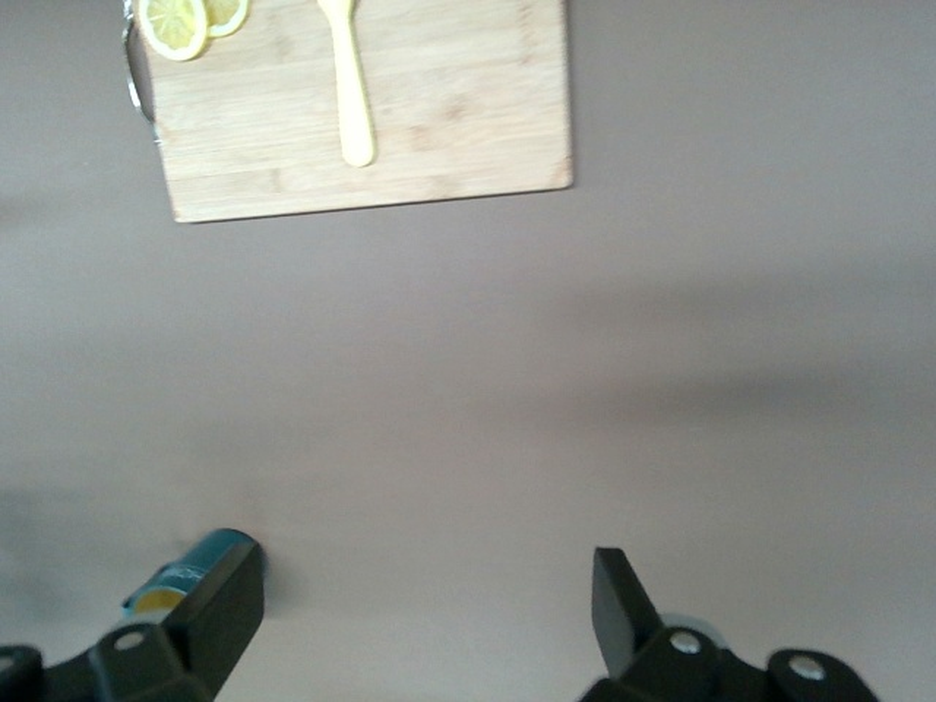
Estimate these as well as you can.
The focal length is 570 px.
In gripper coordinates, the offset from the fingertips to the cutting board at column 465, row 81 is 0.4 in to the right, 9.1 in up and 11.1 in forward.
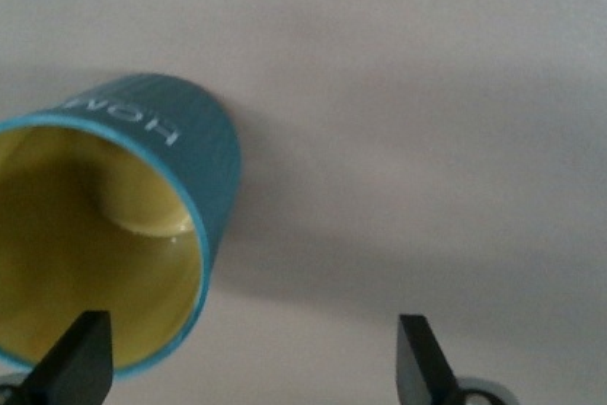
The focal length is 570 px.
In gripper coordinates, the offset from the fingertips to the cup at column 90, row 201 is 3.2 in to the left, 0.6 in up and 3.6 in forward.
